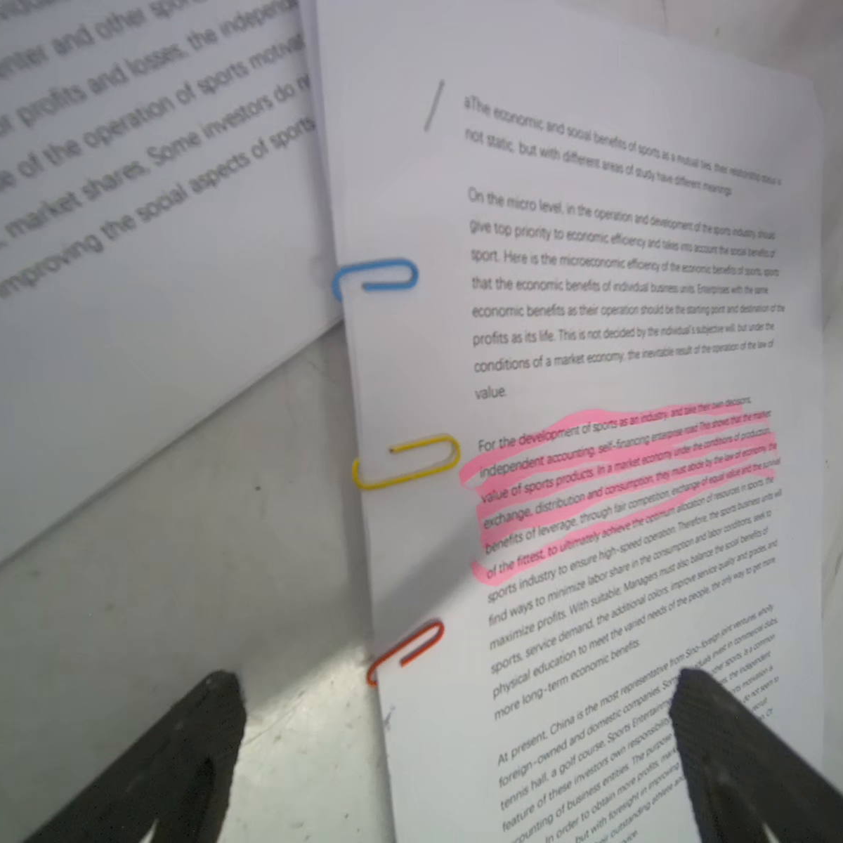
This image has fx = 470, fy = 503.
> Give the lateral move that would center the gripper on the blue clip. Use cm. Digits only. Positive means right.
-1.1
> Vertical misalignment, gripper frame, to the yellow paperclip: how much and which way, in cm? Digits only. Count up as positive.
3.3
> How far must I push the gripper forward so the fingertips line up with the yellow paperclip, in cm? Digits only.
3.9
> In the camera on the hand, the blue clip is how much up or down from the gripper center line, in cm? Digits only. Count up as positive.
7.0
